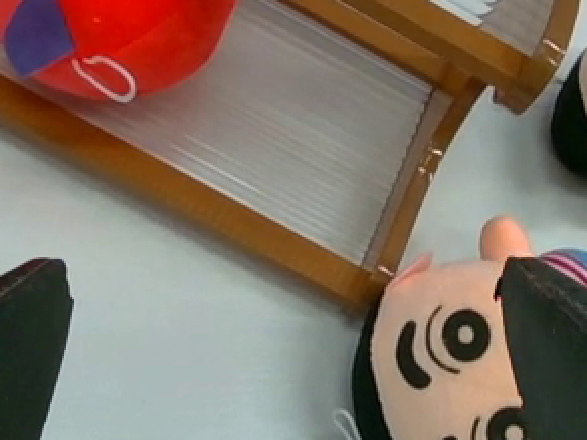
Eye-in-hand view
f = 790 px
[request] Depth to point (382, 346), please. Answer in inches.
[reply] 13.5 inches
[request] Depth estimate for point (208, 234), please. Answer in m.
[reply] 0.406 meters
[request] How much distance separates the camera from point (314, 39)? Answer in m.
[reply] 0.486 meters
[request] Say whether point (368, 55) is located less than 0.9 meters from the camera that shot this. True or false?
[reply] true
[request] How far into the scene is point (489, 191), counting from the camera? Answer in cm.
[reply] 47.9 centimeters
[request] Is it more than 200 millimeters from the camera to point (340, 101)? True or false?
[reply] true
